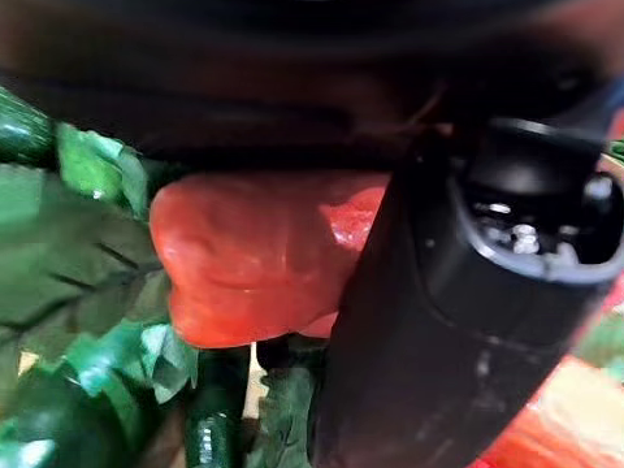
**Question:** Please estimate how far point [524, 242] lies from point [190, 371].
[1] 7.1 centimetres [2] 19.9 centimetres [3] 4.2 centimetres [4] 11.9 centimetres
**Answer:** 4

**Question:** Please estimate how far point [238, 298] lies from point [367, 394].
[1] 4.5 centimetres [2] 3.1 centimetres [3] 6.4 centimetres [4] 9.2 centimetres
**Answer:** 2

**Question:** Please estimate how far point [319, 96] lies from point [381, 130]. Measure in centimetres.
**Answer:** 1.3 centimetres

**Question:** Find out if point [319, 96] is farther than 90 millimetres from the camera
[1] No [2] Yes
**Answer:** 1

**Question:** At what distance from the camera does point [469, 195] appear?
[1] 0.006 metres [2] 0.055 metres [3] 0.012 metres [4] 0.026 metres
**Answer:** 2

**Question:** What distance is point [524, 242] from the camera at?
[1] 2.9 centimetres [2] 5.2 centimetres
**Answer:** 2

